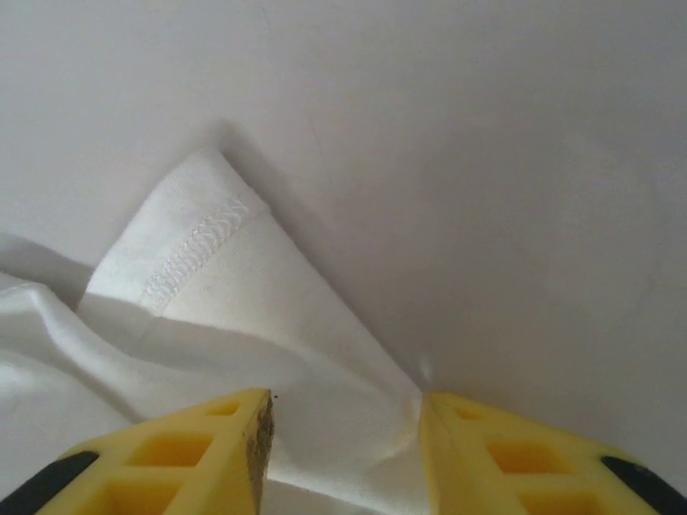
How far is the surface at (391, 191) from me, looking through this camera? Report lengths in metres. approximately 0.091 m
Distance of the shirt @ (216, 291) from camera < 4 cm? nope
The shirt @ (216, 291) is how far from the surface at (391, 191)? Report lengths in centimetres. approximately 4.8 cm
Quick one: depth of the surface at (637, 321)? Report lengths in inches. approximately 3.2 in
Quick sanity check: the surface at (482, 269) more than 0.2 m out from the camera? nope
